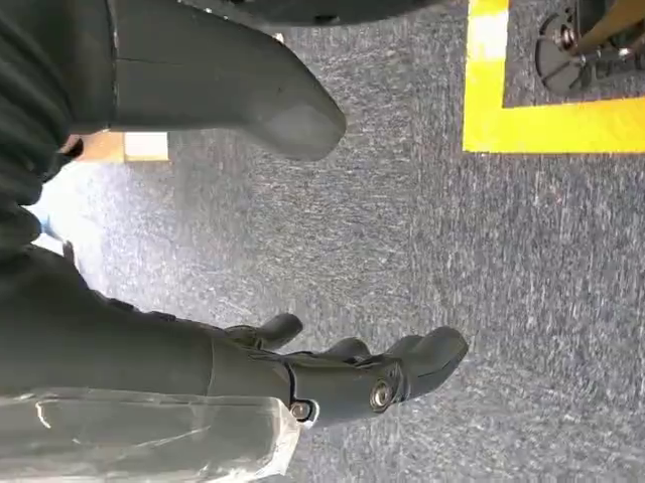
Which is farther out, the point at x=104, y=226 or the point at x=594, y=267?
the point at x=104, y=226
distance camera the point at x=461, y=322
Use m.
0.70 metres
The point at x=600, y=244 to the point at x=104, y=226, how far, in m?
2.33 metres
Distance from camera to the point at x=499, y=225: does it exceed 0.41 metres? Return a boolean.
true
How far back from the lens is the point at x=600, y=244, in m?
0.52 metres
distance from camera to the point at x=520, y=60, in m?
0.58 metres
